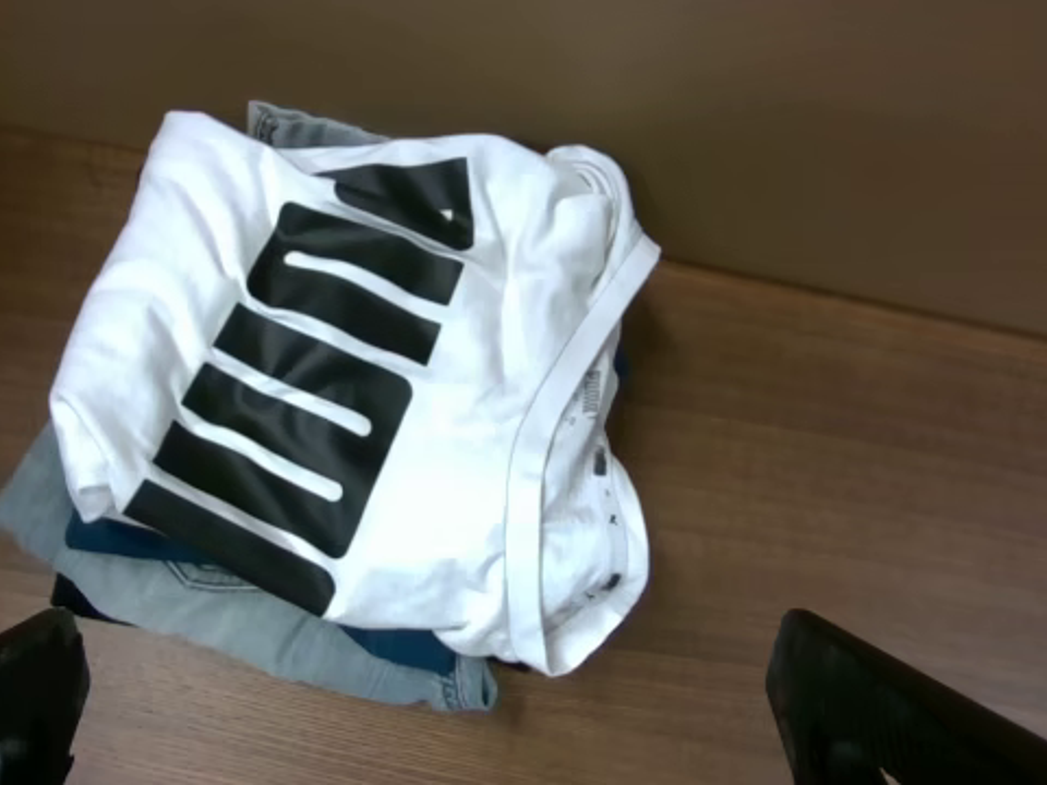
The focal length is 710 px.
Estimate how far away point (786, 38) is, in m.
0.291
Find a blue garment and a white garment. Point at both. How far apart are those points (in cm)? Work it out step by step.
Blue garment: at (411, 646), depth ≈ 30.6 cm
White garment: at (463, 282), depth ≈ 30.1 cm
Gap across the image ≈ 15.8 cm
Depth gap = 30.6 − 30.1 = 0.5 cm
Total distance = √(gap across the image² + depth gap²) = √(15.8² + 0.5²) = 15.8 cm
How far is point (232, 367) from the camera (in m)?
0.283
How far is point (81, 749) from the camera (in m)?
0.348
